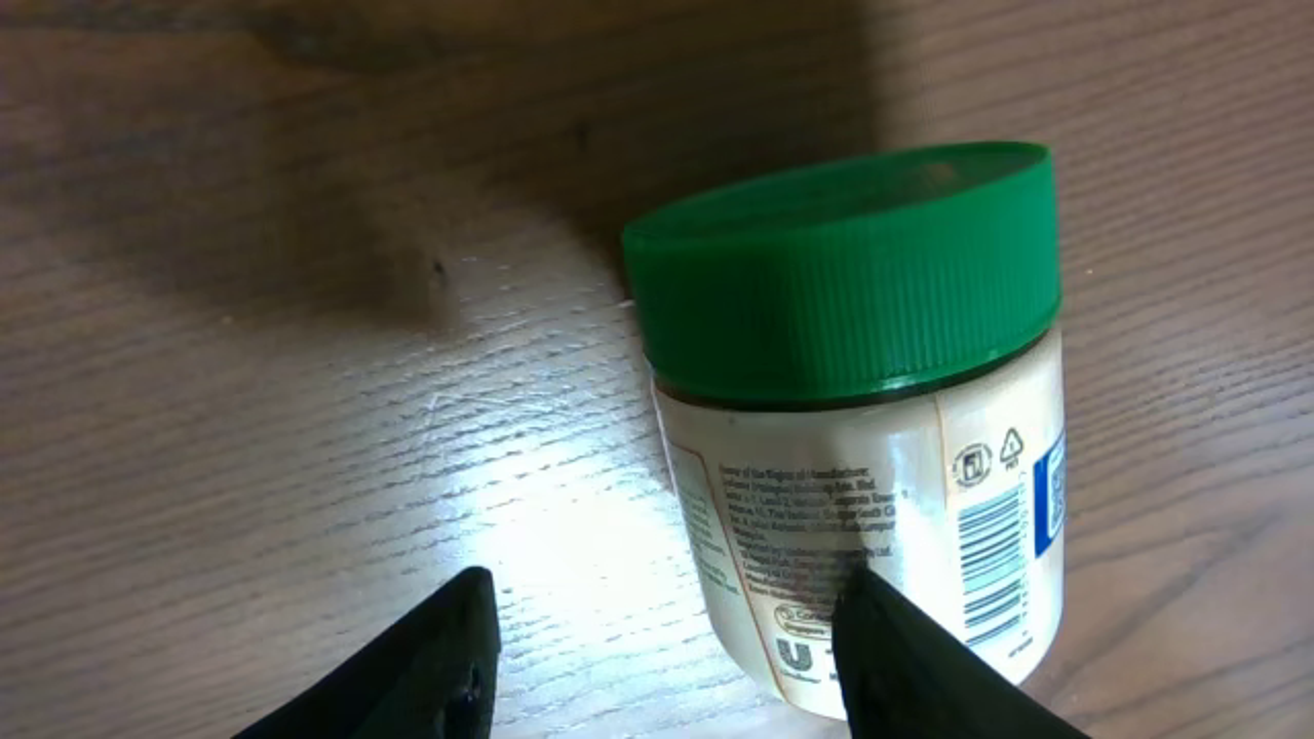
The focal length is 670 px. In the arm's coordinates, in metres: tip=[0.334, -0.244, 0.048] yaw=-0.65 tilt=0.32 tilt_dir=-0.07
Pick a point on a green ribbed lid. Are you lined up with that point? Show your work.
Green ribbed lid: at (846, 278)
Going straight down, the gripper lands at: (589, 455)
Gap right in the picture ≈ 0.022 m
Gap up in the picture ≈ 0.047 m
Picture right, in the arm's axes = (cos(yaw), sin(yaw)) = (cos(-0.65), sin(-0.65)) = (0.796, -0.605)
Picture up, in the arm's axes = (-sin(yaw), cos(yaw)) = (0.605, 0.796)
Move = gap right × picture right + gap up × picture up = 0.022 × (0.796, -0.605) + 0.047 × (0.605, 0.796) = (0.046, 0.024) m
Goal = tip + move = (0.334, -0.244) + (0.046, 0.024) = (0.380, -0.220) m
Distance to move = √(0.046² + 0.024²) = 0.052 m
Lined up (within 0.02 m)? 0.052 ≥ 0.02, so no
